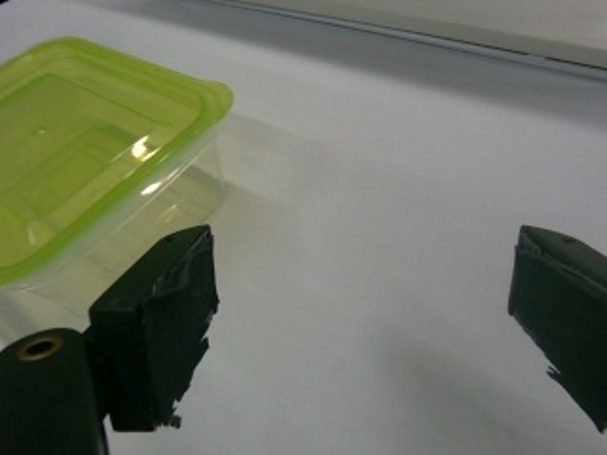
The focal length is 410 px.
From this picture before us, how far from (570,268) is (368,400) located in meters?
0.085

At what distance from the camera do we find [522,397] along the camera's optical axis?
0.128 m

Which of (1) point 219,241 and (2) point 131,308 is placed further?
(1) point 219,241

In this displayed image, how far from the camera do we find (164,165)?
0.535 ft

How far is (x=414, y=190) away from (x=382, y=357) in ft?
0.257

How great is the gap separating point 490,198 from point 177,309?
0.146 m

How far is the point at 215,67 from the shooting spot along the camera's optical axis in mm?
284

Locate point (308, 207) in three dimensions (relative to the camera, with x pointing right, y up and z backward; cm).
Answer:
(0.3, 0.9, -19.2)

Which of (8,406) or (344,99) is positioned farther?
(344,99)

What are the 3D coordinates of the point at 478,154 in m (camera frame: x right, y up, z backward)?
(0.083, 0.035, -0.190)

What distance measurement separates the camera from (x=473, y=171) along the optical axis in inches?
7.28

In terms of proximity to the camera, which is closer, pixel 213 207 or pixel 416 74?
pixel 213 207

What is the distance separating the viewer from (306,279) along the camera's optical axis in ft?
0.556

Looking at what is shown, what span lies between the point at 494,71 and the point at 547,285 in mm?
183

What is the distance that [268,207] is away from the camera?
197 millimetres

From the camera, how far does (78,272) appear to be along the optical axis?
0.195 m

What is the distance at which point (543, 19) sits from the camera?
22.4 cm

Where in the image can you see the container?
[48, 160]
